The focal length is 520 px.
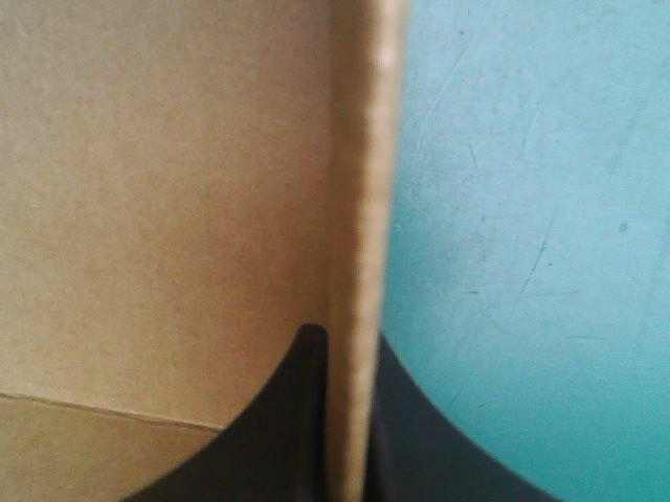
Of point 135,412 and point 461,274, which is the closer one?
point 135,412

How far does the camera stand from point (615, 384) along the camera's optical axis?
0.249m

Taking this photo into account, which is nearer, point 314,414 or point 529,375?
point 314,414

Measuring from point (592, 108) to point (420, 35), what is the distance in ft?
0.281

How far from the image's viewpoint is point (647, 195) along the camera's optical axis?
0.241 metres

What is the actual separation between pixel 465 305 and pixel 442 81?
0.107 metres

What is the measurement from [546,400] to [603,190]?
0.103 metres

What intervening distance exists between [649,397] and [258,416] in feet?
0.783

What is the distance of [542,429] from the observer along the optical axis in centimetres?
25.3

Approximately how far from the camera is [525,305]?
24.8cm

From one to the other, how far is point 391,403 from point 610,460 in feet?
0.740

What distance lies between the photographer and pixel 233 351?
17.1cm

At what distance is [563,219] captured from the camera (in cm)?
24.4

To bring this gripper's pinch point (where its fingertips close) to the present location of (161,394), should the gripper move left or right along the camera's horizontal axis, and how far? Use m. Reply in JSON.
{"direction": "left", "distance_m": 0.060}

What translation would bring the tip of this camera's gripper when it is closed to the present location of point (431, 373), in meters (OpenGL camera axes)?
(0.047, -0.040, -0.132)

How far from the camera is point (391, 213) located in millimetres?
242

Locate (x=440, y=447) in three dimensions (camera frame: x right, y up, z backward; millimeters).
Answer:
(15, -31, -73)

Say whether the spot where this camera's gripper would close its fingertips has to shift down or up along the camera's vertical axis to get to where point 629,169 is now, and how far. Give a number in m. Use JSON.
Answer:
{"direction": "up", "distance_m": 0.058}

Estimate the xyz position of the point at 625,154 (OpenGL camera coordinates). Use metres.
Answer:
(0.134, 0.033, -0.240)

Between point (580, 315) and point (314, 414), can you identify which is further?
point (580, 315)

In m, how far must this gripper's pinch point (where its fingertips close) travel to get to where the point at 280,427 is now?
0.046

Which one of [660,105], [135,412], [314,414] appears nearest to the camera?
[314,414]

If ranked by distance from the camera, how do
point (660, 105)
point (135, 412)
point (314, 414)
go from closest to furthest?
point (314, 414)
point (135, 412)
point (660, 105)

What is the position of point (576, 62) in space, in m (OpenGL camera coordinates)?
(0.111, 0.075, -0.238)

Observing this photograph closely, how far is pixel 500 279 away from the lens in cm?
24.8

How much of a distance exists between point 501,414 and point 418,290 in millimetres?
73

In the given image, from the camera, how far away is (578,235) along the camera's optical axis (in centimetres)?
24.4
